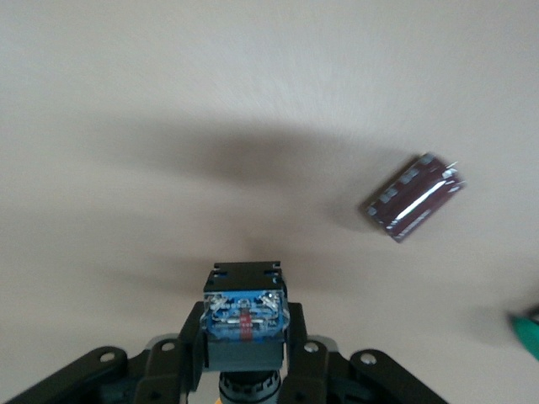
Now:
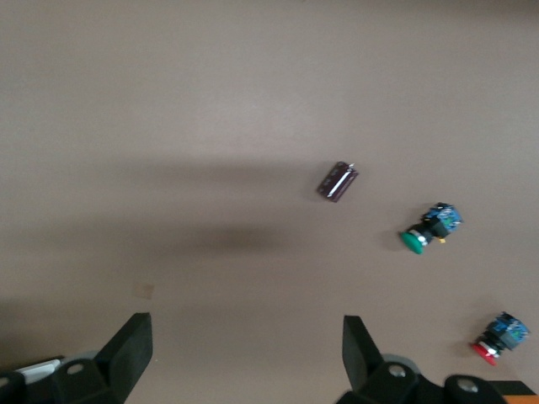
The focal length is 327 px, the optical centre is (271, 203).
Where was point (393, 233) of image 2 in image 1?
[497, 313]
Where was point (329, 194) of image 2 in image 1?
[392, 224]
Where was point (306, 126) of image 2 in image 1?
[364, 65]
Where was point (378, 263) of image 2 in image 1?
[454, 364]
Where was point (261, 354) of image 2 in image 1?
out of view
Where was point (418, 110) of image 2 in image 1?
out of view
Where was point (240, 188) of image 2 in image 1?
[201, 180]
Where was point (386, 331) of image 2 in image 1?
out of view
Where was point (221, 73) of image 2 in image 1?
out of view
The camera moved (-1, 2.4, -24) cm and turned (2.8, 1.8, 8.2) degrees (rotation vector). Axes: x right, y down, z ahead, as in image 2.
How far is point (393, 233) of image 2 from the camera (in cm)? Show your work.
Match in image 1: (497, 313)
Lens distortion: small
With the camera's turn undone = (497, 313) rotated by (-2.8, -1.8, -8.2) degrees = (500, 296)
Shift in x = 500 - 393 = 107 px
Pixels from centre = 500 - 271 = 229 px
Depth = (focal length * move right - pixels from centre * move ahead) / shift = (327 * (-1) - 229 * (-24)) / 107 = (-327 - (-5496)) / 107 = 5169 / 107 = 48.3 cm
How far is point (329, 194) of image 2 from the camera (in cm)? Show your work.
Match in image 1: (392, 224)
Lens distortion: small
With the camera's turn undone = (392, 224) rotated by (-2.8, -1.8, -8.2) degrees = (384, 223)
Shift in x = 384 - 329 = 55 px
Pixels from centre = 384 - 271 = 113 px
Depth = (focal length * move right - pixels from centre * move ahead) / shift = (327 * (-1) - 113 * (-24)) / 55 = (-327 - (-2712)) / 55 = 2385 / 55 = 43.4 cm
